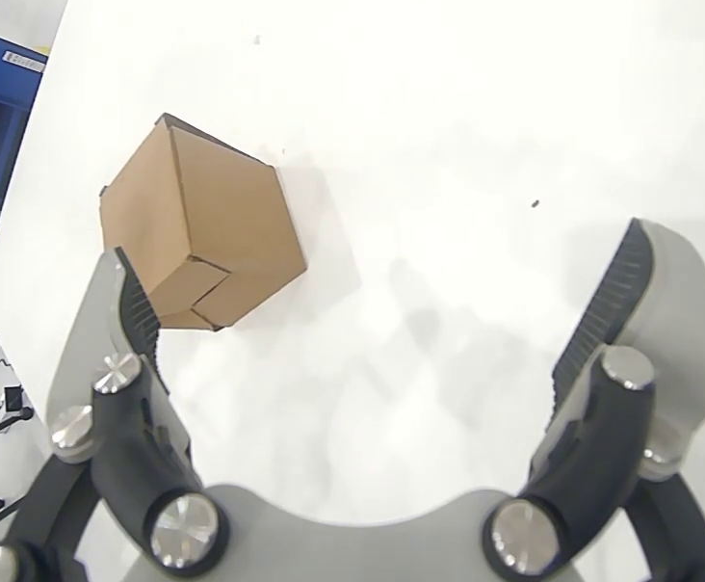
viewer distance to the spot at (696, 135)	163 millimeters.
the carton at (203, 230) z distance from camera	228 millimeters.
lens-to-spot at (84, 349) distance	91 millimeters.
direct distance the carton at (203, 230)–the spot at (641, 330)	194 millimeters.
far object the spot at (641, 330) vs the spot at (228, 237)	The spot at (228, 237).
